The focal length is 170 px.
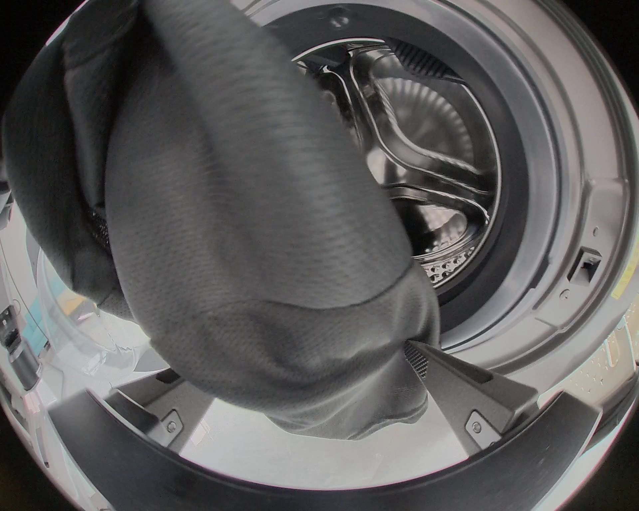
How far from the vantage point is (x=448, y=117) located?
0.693 ft

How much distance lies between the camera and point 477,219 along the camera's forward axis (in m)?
0.277

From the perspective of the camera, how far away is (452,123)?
0.701 feet

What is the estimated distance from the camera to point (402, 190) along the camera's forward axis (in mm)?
319

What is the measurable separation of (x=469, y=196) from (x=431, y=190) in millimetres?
78

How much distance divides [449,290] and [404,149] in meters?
0.262

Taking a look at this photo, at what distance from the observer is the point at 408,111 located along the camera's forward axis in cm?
23.8

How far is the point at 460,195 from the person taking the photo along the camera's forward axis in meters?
0.272

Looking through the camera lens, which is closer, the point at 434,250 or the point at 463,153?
the point at 463,153

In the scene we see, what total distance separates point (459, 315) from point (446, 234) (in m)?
0.310

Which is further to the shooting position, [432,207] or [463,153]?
[432,207]

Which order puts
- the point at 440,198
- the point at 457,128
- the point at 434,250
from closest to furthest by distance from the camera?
the point at 457,128, the point at 440,198, the point at 434,250

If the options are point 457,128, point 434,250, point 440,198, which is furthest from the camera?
point 434,250

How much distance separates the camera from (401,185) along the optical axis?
31.4cm

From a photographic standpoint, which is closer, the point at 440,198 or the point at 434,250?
the point at 440,198

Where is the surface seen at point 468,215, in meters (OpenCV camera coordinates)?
(0.306, -0.082, 0.287)

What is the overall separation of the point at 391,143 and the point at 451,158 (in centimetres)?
11.7

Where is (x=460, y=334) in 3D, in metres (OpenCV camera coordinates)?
(0.103, 0.059, 0.099)

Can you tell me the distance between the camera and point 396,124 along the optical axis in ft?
0.837

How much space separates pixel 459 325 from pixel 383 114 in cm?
35.0

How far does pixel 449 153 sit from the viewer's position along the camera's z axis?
0.242 meters

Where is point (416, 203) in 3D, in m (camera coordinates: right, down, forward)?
(0.203, -0.108, 0.330)

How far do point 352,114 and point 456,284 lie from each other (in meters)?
0.347
